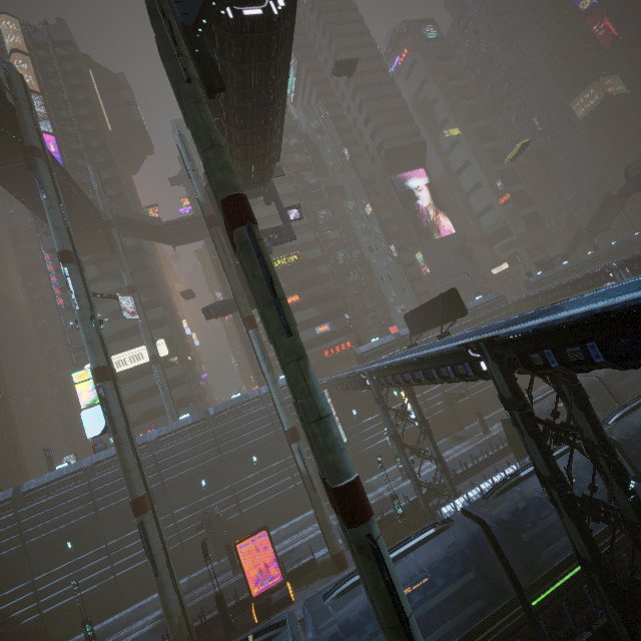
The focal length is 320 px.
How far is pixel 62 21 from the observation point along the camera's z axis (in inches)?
2149

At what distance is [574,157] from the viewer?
249ft

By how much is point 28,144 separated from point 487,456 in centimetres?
4515

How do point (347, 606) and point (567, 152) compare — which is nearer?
point (347, 606)

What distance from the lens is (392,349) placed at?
40.8 m

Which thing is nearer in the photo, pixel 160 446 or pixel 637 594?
pixel 637 594

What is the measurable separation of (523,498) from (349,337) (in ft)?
114

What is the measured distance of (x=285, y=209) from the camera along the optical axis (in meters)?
29.6

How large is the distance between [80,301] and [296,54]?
2889 inches

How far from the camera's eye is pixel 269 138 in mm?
20547

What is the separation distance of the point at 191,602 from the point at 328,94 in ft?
266

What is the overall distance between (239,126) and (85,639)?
38544 mm

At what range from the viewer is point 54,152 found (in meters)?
49.2

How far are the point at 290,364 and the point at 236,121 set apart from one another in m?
16.1

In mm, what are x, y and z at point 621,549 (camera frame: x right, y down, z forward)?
(13338, 10142, 14203)

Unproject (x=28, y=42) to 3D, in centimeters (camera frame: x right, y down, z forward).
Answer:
(-4782, -4553, 5250)

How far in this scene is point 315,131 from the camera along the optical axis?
60969mm

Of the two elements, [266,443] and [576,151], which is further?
[576,151]

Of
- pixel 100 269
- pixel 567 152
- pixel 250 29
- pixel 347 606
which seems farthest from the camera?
pixel 567 152

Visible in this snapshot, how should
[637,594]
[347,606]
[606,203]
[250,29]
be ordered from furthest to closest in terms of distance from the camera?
[606,203] → [347,606] → [250,29] → [637,594]

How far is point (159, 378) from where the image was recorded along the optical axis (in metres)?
36.6

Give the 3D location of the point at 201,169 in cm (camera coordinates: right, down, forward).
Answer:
(-1957, -2485, 5284)

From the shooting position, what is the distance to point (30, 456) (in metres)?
72.4
